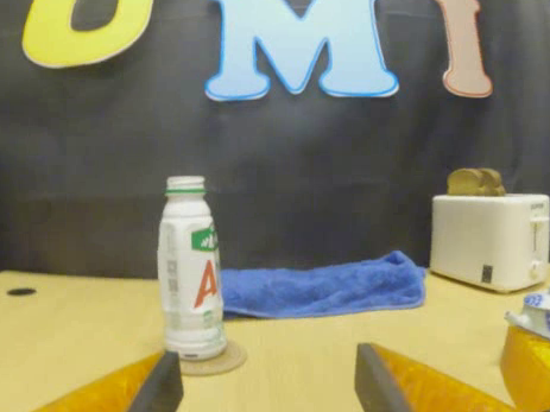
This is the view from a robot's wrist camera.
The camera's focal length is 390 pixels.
The image puts the point at (216, 365) at a depth of 35.2 centimeters.
Between the point at (273, 304) and the point at (332, 152), the greater distance from the camera belongs to the point at (332, 152).
The depth of the point at (10, 75) exceeds that of the point at (38, 321) by 19.0 centimeters.
